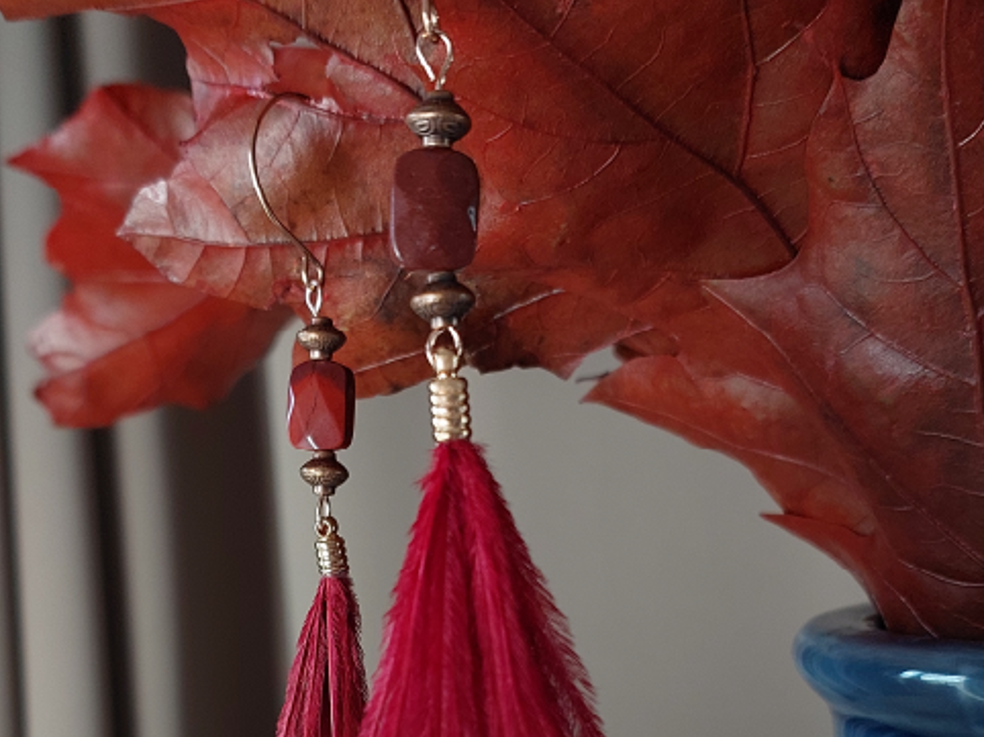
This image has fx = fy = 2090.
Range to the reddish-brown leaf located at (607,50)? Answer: Around 16.8 centimeters.
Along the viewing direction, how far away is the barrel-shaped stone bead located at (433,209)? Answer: Around 16.5 centimeters.
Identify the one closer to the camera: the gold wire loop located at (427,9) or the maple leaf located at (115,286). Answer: The gold wire loop.
